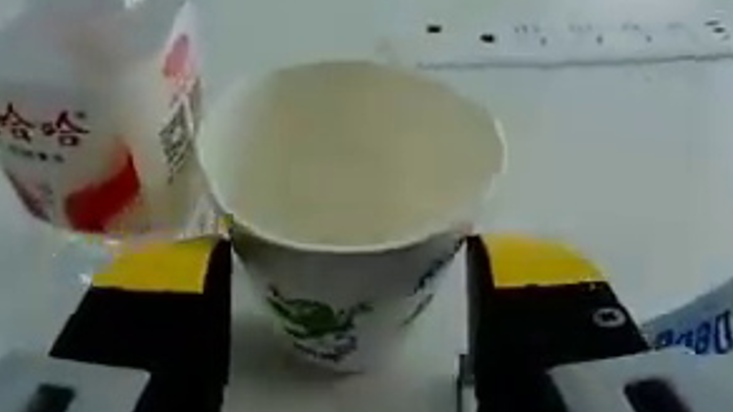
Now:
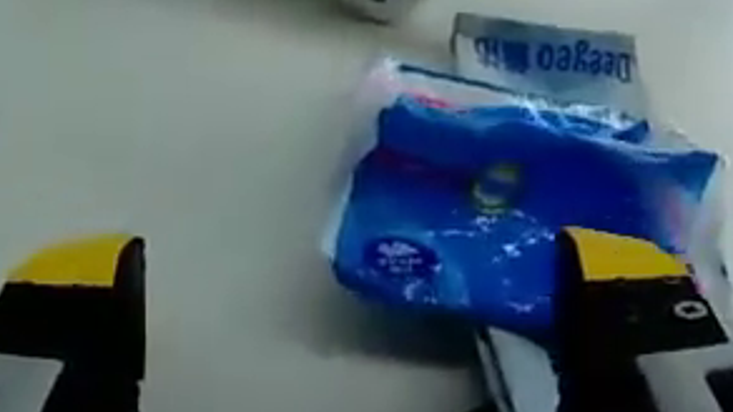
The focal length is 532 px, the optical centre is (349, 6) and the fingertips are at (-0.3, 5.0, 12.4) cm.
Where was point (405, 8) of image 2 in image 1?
[380, 353]
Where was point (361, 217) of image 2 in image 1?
out of view
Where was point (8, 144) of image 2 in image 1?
out of view
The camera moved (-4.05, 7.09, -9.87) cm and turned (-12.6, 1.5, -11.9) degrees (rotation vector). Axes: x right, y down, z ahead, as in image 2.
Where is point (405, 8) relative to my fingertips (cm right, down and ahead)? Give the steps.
Match in image 1: (380, 353)
Lens distortion: too large to triangulate
Depth ≈ 25.3 cm
Right of the camera = (x - centre x) × depth / focal length = (405 - 349) × 25.3 / 532 = 2.7 cm
Down from the camera = (y - centre y) × depth / focal length = (8 - 6) × 25.3 / 532 = 0.1 cm
From the fingertips = (right, down, depth) - fingertips = (2.7, 0.1, 25.3) - (-0.3, 5.0, 12.4) = (3.0, -4.9, 12.9) cm
Would the fingertips close on that exact spot? no
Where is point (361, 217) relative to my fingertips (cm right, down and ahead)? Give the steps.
Match in image 1: out of view, so can't triangulate
Depth ≈ 14.5 cm
Right of the camera ≈ 0.4 cm
Down from the camera ≈ 6.1 cm
From the fingertips = (right, down, depth) - fingertips = (0.4, 6.1, 14.5) - (-0.3, 5.0, 12.4) = (0.7, 1.1, 2.1) cm
Would the fingertips close on that exact spot? no
